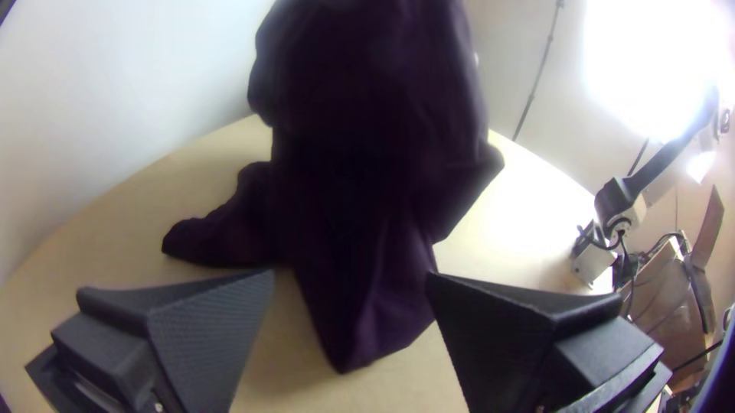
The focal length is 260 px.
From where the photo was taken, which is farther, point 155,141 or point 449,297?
point 155,141

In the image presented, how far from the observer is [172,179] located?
0.36 meters

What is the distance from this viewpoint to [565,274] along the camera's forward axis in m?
0.28

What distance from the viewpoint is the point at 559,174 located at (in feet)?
1.54

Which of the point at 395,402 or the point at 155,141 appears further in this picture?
the point at 155,141

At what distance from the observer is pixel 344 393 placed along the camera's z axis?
18.9 centimetres

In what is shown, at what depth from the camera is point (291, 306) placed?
24.5 cm

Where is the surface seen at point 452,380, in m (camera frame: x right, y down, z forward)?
(0.098, 0.159, 0.198)

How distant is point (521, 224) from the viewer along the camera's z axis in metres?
0.35

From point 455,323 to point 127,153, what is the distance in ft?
2.10

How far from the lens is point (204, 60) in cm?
44.9

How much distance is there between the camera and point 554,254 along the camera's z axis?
0.31 m

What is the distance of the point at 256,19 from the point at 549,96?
120.9 centimetres

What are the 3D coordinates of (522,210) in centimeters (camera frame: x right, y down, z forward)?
(28.6, -0.1, 36.9)

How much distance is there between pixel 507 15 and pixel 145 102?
4.993ft

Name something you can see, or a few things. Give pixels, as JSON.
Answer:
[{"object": "glaring white light", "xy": [651, 60]}]

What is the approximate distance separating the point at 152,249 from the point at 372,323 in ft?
0.92
